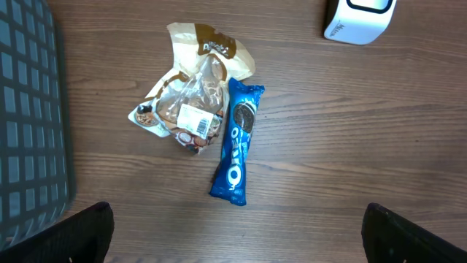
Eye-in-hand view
1. Which way does the blue oreo pack slide in the picture if it's pulled away from the white scanner, left or right?
left
2. Cropping in from just one edge, from which edge, bottom or top, would the blue oreo pack survive longer than the white scanner?
top
3. Cutting the photo along a vertical line between the blue oreo pack and the white scanner, which half, left or right, would the blue oreo pack end up in?
left
4. If the picture were flipped upside down, would the blue oreo pack be above the white scanner?
yes
